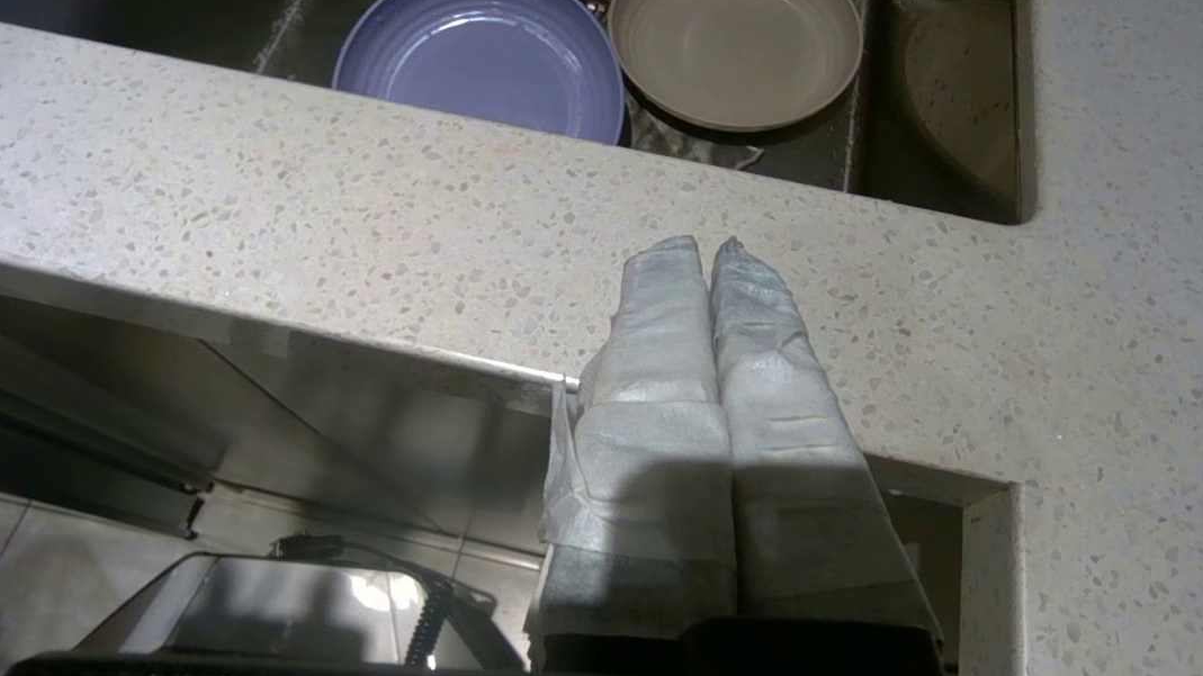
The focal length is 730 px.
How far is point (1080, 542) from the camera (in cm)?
22.3
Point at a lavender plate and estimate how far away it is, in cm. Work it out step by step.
Location: (481, 46)
Opposite edges: (361, 17), (618, 67)
Size in pixels = √((618 − 361)² + (67 − 17)²) = 262 px
True size ≈ 17.6 cm
Depth = focal length × true size / size in pixels = 730 × 17.6 / 262 = 49.0 cm
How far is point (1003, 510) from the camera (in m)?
0.232
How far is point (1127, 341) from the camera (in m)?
0.254
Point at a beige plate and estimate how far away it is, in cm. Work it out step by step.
Location: (736, 32)
Opposite edges: (609, 13), (859, 55)
Size in pixels = √((859 − 609)² + (55 − 13)²) = 254 px
True size ≈ 19.8 cm
Depth = focal length × true size / size in pixels = 730 × 19.8 / 254 = 56.9 cm
